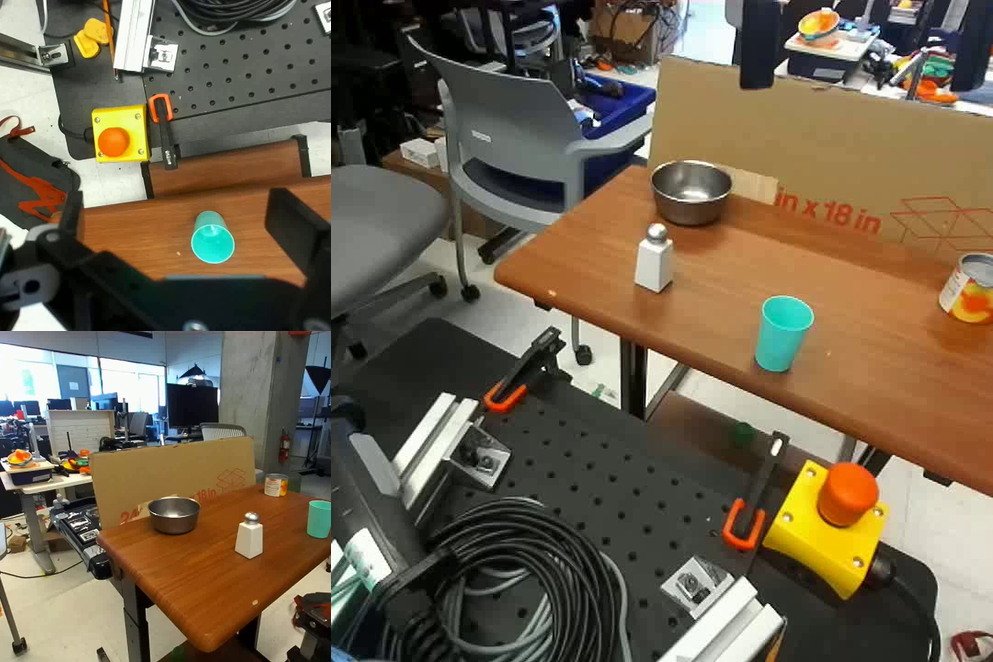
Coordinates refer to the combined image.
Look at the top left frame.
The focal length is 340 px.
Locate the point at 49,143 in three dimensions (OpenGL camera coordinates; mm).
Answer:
(-436, 81, -1228)

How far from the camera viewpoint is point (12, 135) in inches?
47.19

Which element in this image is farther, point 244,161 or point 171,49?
point 244,161

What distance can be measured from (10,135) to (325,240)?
1249 mm

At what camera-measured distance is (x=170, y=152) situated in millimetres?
477

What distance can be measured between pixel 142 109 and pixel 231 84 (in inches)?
4.97

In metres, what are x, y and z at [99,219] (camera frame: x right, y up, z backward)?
(-0.098, -0.081, -0.491)

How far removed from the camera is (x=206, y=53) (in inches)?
18.47

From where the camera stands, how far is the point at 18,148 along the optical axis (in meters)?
1.155

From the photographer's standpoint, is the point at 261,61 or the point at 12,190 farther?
the point at 12,190

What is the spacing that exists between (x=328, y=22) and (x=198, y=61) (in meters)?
0.158

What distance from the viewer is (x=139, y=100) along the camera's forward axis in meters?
0.497

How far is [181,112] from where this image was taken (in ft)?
1.595

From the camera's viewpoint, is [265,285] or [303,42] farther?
[303,42]

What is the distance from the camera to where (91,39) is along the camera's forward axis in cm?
47.3

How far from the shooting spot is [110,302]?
0.267 feet
